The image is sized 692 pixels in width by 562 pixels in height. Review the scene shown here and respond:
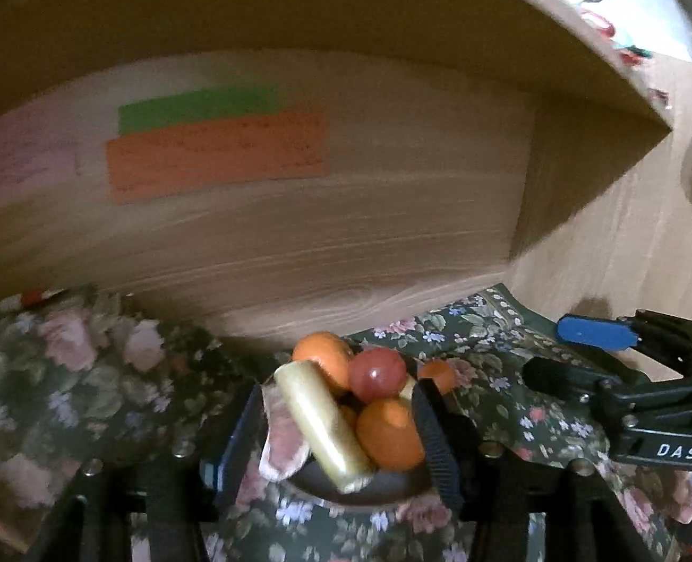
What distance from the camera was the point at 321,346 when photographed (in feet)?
0.934

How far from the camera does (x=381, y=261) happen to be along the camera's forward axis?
386 millimetres

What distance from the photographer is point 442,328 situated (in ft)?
1.379

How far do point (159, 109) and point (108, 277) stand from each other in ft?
0.539

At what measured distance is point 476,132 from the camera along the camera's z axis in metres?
0.352

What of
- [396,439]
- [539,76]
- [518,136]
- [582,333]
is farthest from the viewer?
[518,136]

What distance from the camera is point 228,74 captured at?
8.80 inches

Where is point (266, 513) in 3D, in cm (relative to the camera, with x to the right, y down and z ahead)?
(-6.1, 18.0, 20.0)

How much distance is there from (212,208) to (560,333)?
30.0cm

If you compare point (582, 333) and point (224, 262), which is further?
point (224, 262)

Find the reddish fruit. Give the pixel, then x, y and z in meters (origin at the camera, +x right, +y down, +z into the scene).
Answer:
[377, 375], at (0.026, 0.076, 0.255)

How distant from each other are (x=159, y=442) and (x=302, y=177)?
0.901ft

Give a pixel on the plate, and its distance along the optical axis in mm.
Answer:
[370, 491], 214 mm

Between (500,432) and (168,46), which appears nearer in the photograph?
(168,46)

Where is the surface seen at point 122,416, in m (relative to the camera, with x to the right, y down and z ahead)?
(-0.171, 0.101, 0.192)

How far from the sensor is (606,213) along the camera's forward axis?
0.306m

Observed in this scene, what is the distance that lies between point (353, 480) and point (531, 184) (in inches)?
17.46

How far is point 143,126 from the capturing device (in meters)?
0.213

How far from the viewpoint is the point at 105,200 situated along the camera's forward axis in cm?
22.5
